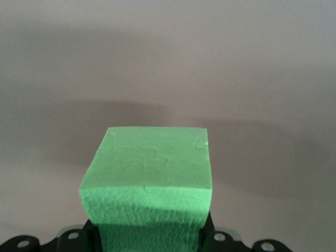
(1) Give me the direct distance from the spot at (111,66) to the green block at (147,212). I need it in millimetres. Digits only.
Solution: 148
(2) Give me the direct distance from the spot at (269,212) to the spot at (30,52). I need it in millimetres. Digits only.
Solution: 287
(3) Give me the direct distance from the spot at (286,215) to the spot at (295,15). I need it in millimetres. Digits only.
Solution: 204
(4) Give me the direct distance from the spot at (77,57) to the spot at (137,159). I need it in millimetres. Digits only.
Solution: 138
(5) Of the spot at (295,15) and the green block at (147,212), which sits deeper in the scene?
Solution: spot at (295,15)
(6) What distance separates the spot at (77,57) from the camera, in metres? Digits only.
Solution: 0.231
